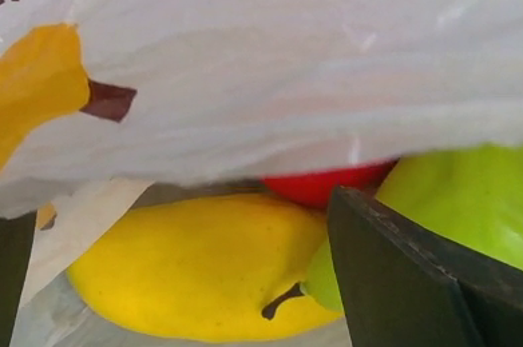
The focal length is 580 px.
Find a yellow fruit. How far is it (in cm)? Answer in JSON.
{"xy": [195, 259], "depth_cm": 21.5}
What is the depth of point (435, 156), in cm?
17.8
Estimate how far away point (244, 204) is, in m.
0.224
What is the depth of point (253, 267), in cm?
21.0
